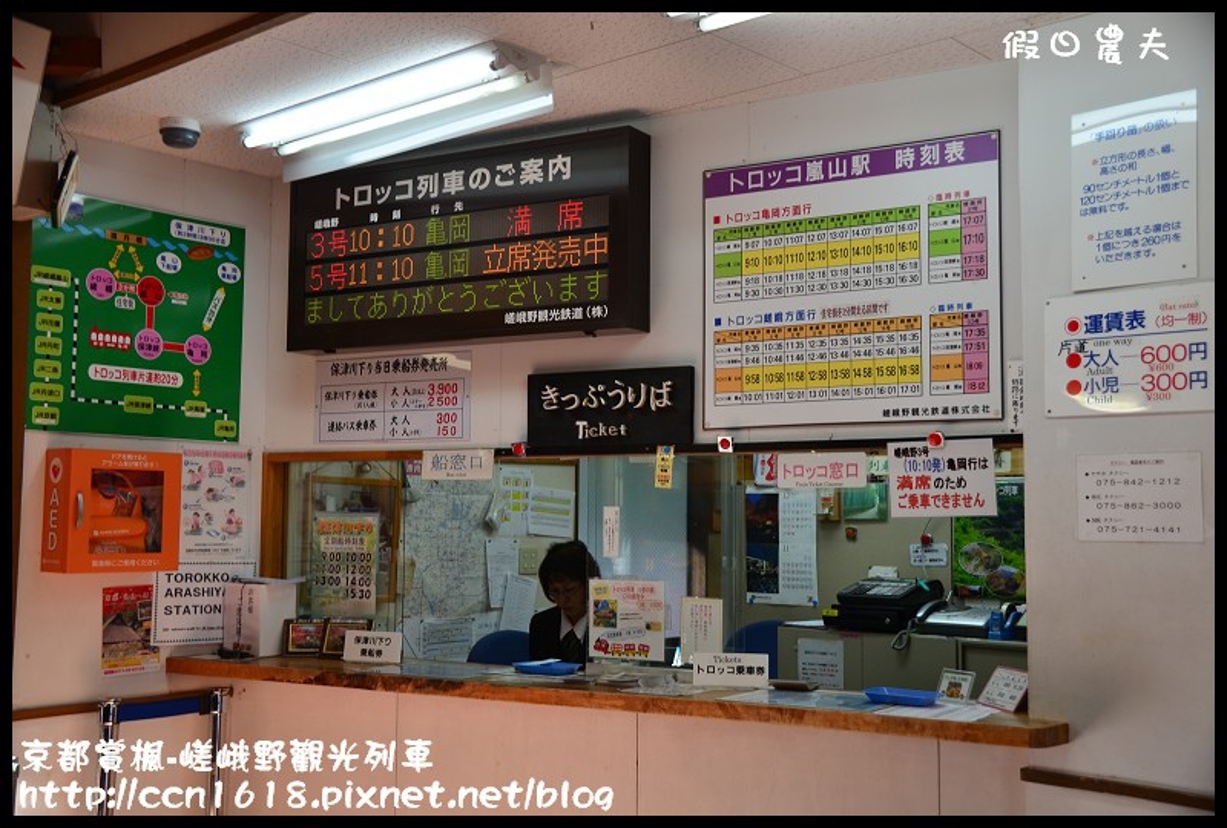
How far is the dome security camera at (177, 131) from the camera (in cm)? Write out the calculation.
Endpoints: (158, 132), (201, 132)
Physical size ≈ 15.1 cm
Apparent size = 201 − 158 = 43 px
Focal length ≈ 1250 px
Distance = focal length × physical size / apparent size = 1250 × 15.1 / 43 = 439.0 cm
